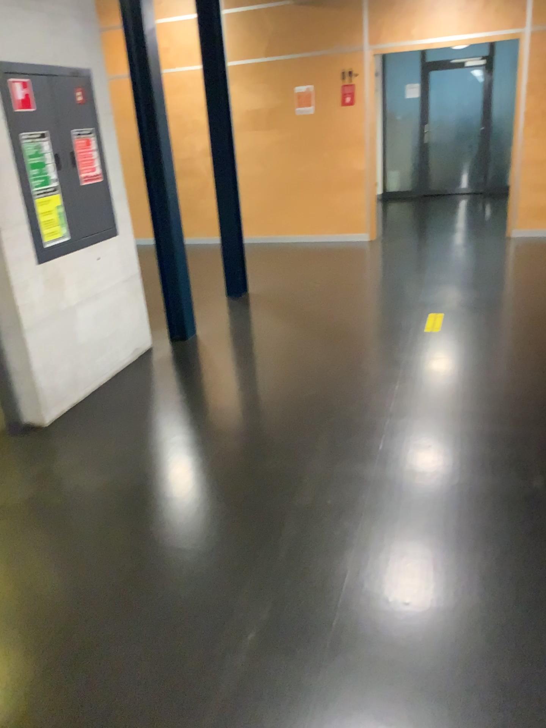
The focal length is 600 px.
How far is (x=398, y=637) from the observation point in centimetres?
177

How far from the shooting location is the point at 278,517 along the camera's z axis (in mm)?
2354

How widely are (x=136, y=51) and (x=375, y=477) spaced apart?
2988mm

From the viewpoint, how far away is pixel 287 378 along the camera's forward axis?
11.8 feet

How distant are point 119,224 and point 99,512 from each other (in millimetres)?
2079

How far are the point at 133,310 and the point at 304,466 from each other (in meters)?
1.96

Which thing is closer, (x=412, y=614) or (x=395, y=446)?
(x=412, y=614)

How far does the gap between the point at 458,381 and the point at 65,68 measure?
9.11ft

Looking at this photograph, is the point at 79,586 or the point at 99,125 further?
the point at 99,125

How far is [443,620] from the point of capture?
181 cm

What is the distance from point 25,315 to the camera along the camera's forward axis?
3.05 m

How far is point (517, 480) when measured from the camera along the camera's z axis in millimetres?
2461

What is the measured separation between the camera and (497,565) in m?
2.01

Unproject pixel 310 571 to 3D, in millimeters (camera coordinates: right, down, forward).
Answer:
(131, 738, 2055)

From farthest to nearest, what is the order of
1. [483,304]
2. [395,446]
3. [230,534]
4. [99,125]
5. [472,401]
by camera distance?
[483,304]
[99,125]
[472,401]
[395,446]
[230,534]

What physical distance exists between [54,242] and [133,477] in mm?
1409

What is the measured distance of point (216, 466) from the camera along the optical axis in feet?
9.01

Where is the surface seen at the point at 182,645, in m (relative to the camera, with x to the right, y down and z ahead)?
(-0.27, 0.87, 1.80)

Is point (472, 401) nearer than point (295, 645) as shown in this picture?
No

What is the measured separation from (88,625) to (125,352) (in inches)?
91.9

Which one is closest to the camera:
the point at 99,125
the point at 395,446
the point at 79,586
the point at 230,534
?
the point at 79,586

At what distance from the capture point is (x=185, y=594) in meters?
2.00

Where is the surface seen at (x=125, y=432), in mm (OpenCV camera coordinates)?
(-766, 398, 3137)
